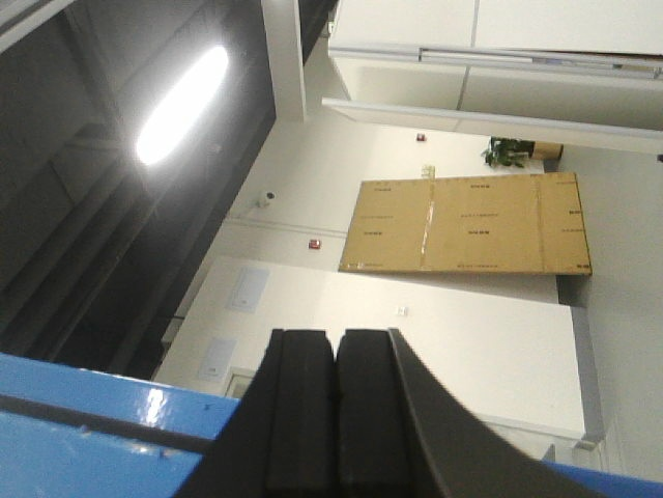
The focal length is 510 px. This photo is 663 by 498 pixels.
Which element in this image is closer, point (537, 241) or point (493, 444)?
point (493, 444)

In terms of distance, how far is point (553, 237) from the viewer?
12.237 feet

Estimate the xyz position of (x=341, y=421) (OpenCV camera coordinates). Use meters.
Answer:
(0.002, 0.033, 0.088)

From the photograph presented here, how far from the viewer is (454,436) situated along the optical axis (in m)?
0.081

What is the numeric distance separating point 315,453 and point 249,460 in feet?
0.033

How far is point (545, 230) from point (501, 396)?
1387 millimetres

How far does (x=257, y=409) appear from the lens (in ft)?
0.297

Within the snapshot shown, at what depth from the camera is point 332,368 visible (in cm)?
10.2

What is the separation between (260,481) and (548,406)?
318.3 cm

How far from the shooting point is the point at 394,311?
11.258 feet

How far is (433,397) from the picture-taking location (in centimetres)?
9.2

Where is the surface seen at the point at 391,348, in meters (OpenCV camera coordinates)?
(0.012, 0.024, 0.108)

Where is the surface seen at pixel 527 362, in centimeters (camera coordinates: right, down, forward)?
(119.9, 79.8, 315.9)

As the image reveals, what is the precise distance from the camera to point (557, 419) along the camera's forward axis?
2.823 m

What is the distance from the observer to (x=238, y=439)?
83 mm

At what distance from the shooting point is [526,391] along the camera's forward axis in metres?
2.995

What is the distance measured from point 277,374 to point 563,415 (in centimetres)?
316.4

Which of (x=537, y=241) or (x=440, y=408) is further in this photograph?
(x=537, y=241)

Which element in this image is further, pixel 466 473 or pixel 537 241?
pixel 537 241

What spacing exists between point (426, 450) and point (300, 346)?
0.038 m
